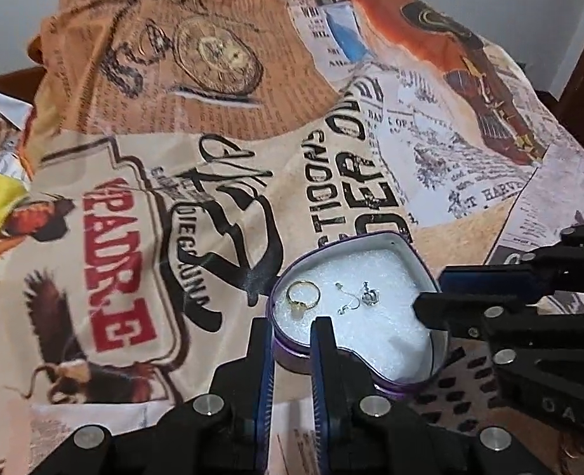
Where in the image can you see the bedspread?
[167, 179]

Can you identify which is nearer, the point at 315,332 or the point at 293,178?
the point at 315,332

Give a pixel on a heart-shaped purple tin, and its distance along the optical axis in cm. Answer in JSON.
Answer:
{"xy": [357, 239], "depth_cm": 23.3}

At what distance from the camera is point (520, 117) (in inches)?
18.34

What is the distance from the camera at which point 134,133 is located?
0.383 metres

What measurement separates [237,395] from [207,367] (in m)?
0.129

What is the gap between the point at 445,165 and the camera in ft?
1.033

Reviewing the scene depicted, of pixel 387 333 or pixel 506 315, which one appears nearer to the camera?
pixel 506 315

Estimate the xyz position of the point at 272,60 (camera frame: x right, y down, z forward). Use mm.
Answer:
(-28, -251, 511)

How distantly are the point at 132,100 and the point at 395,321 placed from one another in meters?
0.351

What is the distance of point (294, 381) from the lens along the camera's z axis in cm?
20.7

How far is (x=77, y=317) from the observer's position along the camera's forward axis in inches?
7.43

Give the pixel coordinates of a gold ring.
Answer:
(303,296)

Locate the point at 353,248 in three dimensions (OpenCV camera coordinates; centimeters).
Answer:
(3.7, 0.7, 23.4)

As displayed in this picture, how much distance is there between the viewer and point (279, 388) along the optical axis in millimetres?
202

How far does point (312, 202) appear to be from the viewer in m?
0.284

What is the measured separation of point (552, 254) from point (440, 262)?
0.115 metres

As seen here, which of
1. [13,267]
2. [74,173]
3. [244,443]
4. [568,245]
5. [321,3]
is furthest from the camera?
[321,3]

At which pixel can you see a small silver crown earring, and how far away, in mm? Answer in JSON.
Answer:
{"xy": [367, 296], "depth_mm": 219}

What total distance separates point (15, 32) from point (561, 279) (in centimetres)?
152.2

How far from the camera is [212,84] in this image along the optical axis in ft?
1.436
